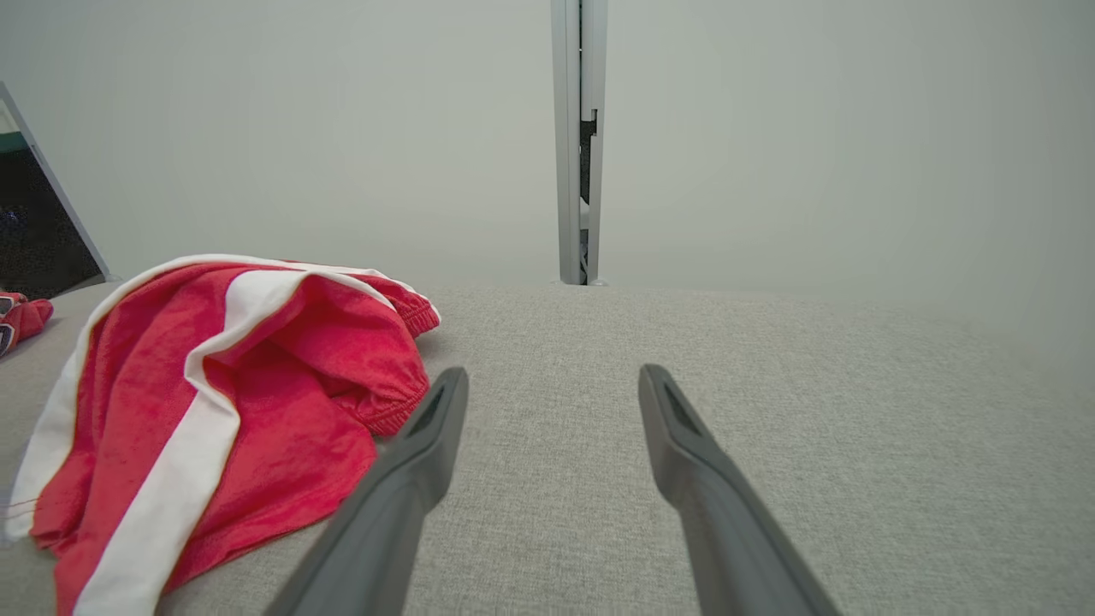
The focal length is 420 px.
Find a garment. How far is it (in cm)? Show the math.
Position in the image: (241, 373)
Opposite edges: (141, 274), (283, 534)
Size in pixels = sqrt((283 - 141)^2 + (534 - 274)^2) = 296 px
True size: about 14.4 cm
Depth = focal length * true size / size in pixels = 420 * 14.4 / 296 = 20.4 cm
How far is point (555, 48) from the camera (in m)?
0.55
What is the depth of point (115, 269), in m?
0.84
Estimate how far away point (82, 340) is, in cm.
18.6
